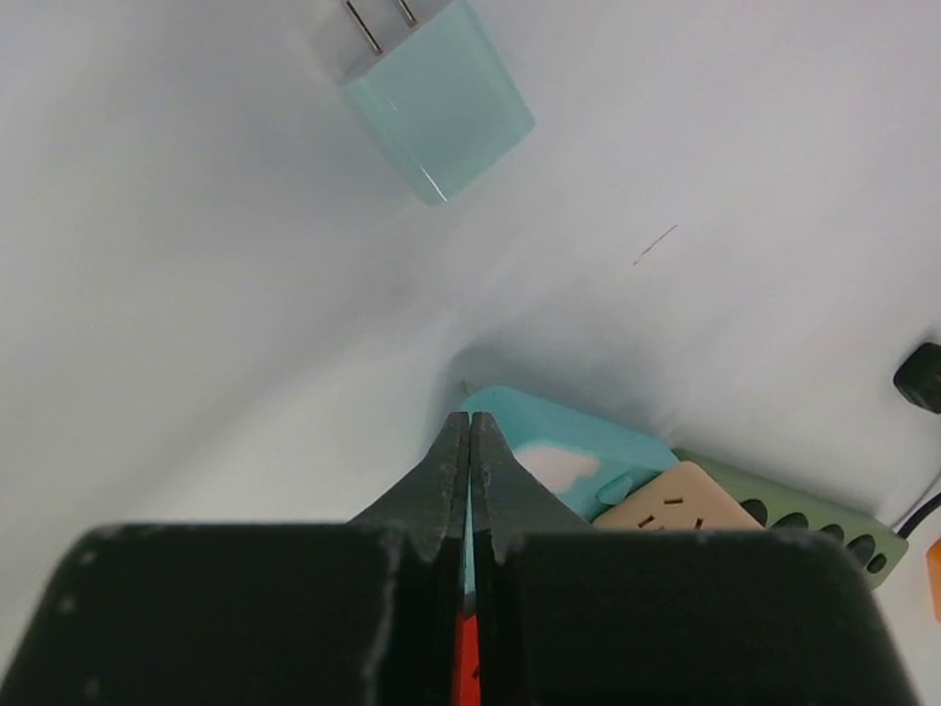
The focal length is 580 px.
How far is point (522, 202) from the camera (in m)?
0.205
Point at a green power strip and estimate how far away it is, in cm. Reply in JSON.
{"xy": [780, 506], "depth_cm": 31.1}
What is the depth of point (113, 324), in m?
0.171
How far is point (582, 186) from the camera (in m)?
0.211
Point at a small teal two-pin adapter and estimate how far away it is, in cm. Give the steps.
Pixel: (435, 96)
Edge pixels: (367, 121), (489, 40)
Size in pixels = √((489 - 367)² + (121 - 40)²) = 146 px
True size ≈ 4.0 cm
Distance = focal length · true size / size in pixels = 580 · 4.0 / 146 = 15.9 cm
